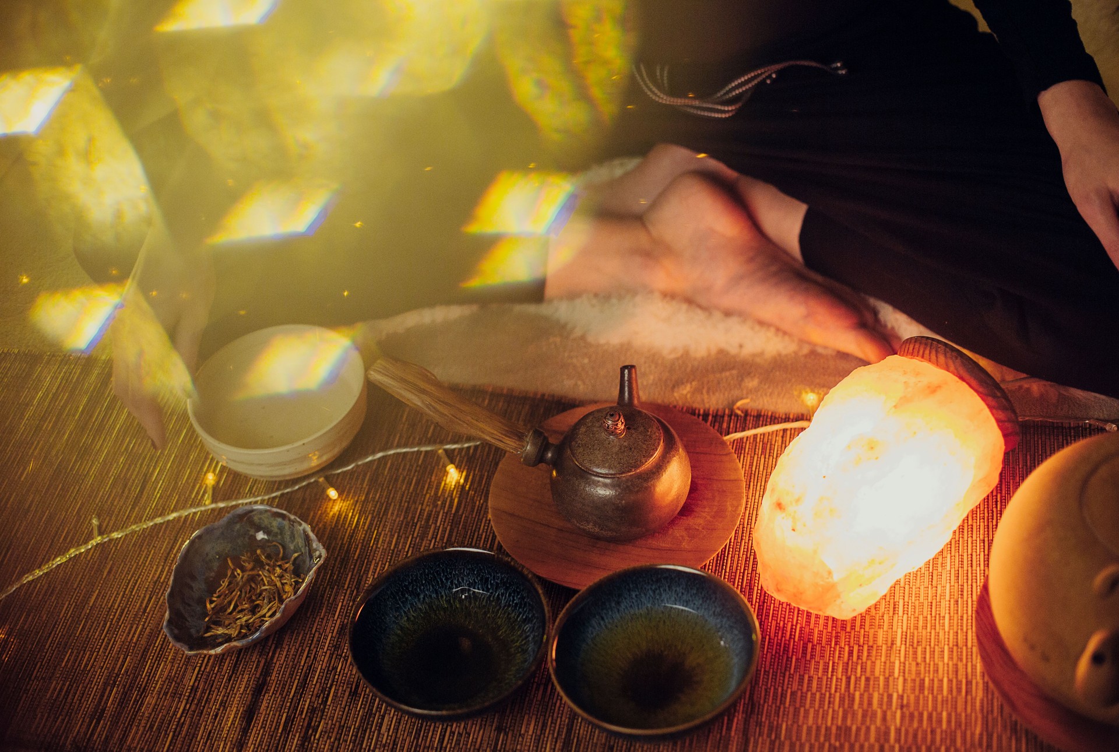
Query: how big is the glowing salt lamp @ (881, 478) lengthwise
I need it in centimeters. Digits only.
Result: 15.8
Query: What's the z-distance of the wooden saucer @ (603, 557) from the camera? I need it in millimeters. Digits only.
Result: 607
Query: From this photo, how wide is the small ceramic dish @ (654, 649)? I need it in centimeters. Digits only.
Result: 11.1
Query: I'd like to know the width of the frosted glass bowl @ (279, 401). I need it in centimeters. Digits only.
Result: 12.3
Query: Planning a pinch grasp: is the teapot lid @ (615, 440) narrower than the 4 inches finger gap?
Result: Yes
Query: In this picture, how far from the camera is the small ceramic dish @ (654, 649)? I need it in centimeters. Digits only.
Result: 55.9
